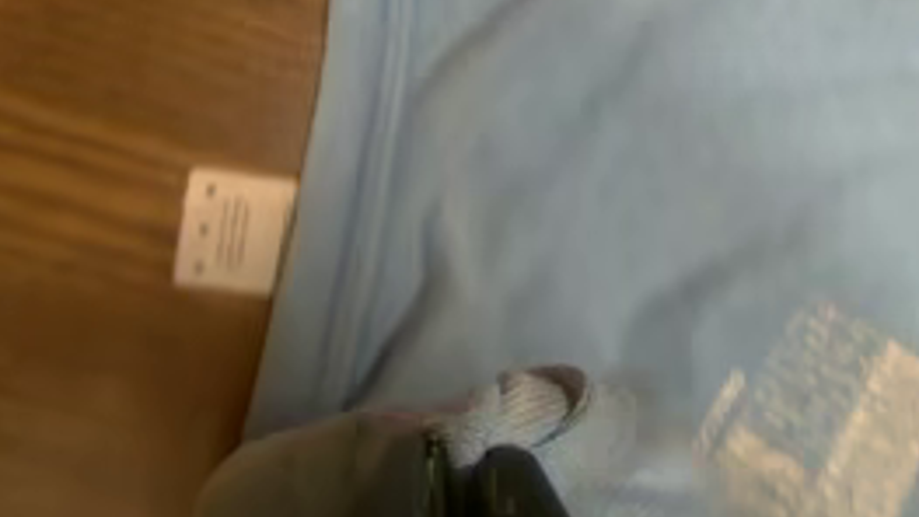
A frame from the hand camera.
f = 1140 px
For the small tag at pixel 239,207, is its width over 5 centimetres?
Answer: nope
